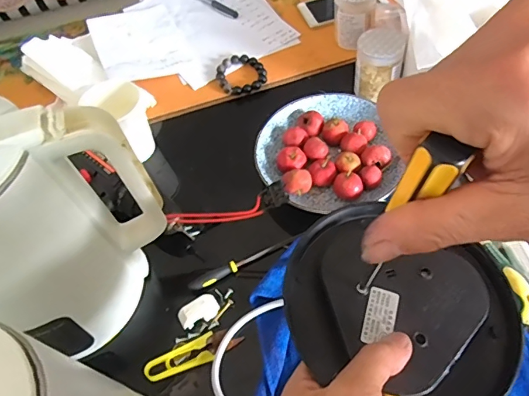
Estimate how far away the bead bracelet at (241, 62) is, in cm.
65.8
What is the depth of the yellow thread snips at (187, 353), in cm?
43.8
